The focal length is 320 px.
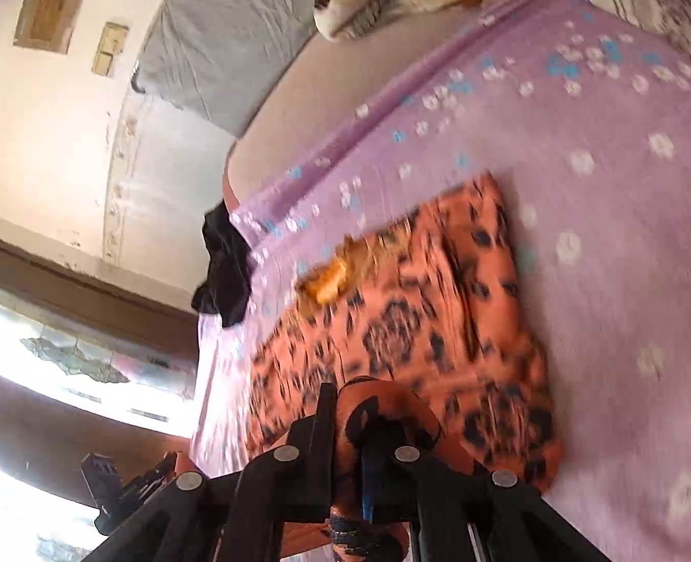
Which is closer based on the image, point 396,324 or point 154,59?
point 396,324

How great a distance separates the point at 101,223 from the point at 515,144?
146.6cm

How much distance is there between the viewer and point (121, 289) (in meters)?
1.17

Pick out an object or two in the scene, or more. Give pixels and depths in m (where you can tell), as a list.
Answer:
- bright window (54, 346)
- orange garment (439, 305): 0.266 m

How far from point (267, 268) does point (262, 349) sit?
0.736ft

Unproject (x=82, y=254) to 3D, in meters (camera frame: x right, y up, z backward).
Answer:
(-1.278, 0.156, -1.152)

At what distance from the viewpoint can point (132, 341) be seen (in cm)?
110.5

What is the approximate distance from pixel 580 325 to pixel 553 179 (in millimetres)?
118

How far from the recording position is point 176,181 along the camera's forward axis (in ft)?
3.22

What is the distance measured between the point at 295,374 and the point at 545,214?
1.201 feet

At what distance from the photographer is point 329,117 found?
47.7 cm

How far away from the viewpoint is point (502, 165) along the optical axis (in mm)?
253

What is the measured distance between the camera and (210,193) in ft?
3.43

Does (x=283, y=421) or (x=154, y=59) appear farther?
(x=154, y=59)

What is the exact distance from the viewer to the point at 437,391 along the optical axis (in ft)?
0.77

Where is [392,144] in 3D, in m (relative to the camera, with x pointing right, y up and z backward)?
(0.069, 0.201, -0.433)

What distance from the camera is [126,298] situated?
1.17 m

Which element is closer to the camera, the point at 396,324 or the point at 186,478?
the point at 186,478
